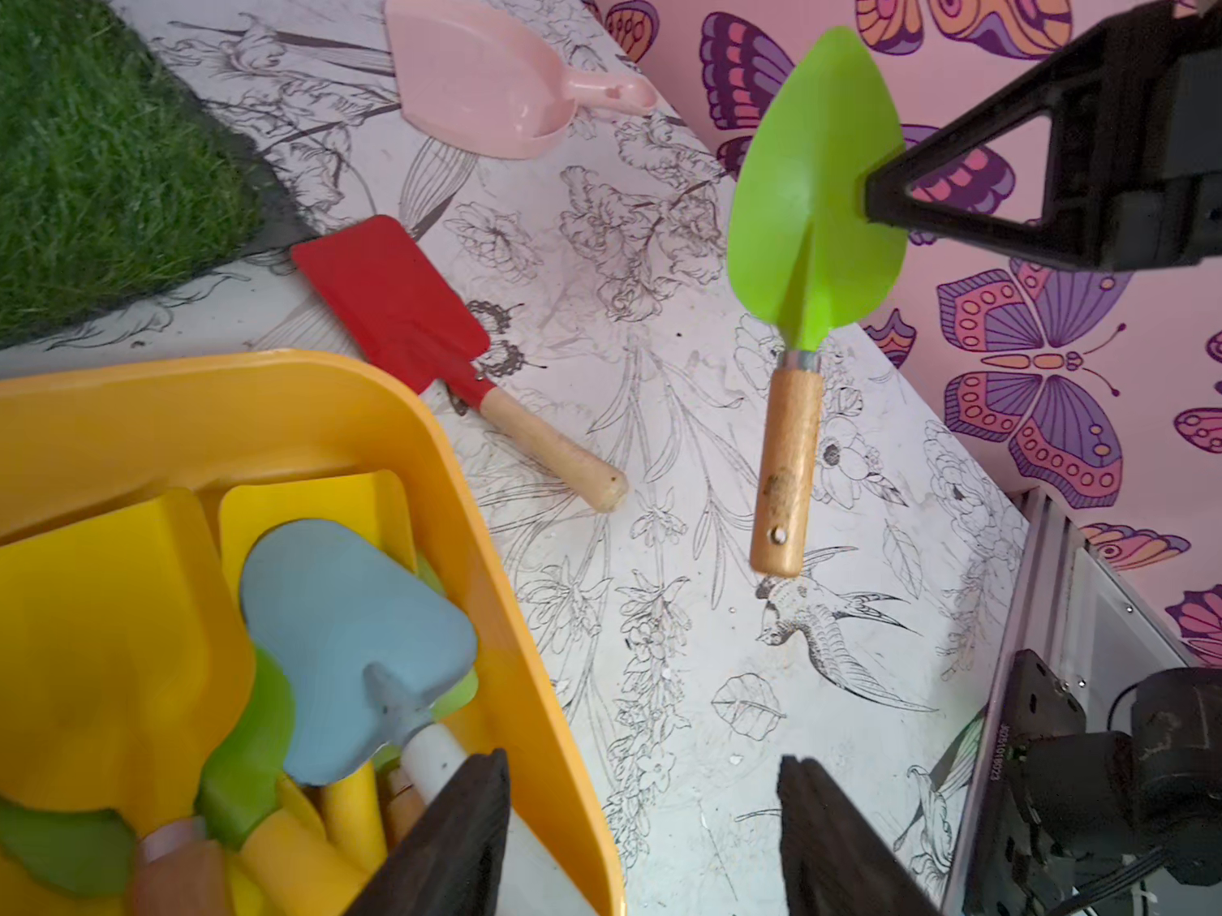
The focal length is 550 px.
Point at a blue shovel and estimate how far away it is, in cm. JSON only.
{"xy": [350, 642], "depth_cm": 20.4}
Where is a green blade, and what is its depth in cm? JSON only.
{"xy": [248, 740], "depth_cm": 17.6}
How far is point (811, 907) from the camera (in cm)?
8.7
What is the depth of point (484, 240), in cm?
35.0
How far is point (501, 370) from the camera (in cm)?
31.6
